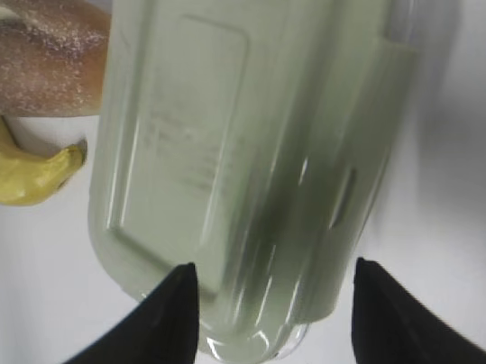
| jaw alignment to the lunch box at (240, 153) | left 0.4 inches / up 1.2 inches |
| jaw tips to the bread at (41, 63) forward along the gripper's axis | 4.6 inches |
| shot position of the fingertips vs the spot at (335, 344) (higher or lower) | higher |
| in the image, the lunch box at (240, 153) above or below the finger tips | above |
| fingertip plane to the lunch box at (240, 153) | 1.2 inches |
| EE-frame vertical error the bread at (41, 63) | up 1.8 inches |
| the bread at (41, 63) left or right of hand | left |
